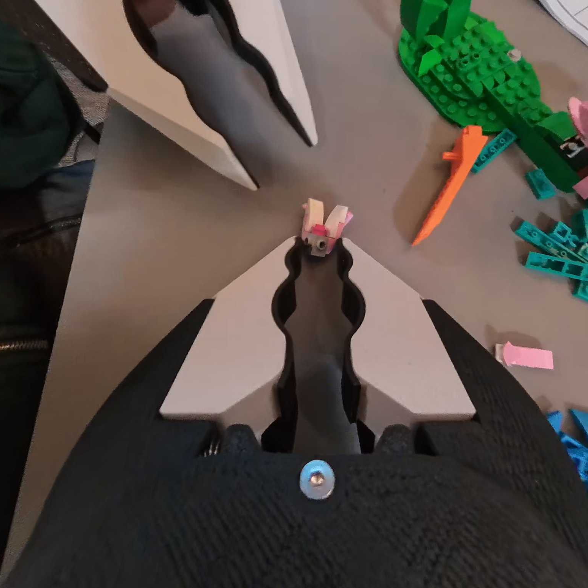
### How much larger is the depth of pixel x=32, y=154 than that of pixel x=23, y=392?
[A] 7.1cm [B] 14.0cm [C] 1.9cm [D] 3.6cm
D

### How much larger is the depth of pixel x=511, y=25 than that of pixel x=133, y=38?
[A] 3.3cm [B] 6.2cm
B

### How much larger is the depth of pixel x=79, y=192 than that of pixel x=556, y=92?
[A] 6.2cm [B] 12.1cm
B

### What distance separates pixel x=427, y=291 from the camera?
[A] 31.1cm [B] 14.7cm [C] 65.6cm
B

